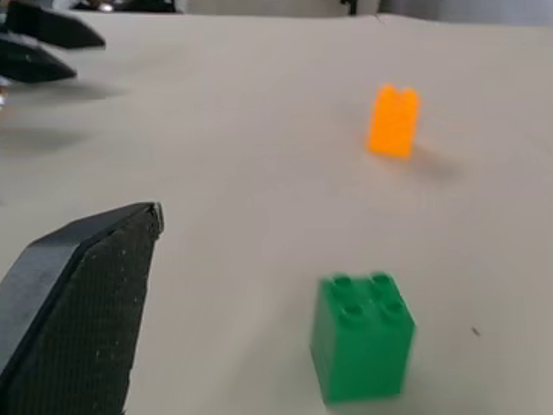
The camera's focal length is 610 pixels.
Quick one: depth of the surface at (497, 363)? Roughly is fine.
26 cm
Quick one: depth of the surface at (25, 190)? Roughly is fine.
35 cm
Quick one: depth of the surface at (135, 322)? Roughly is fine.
9 cm
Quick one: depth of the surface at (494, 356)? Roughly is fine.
26 cm
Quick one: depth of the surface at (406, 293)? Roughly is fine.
29 cm
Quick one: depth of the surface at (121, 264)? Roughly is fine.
9 cm
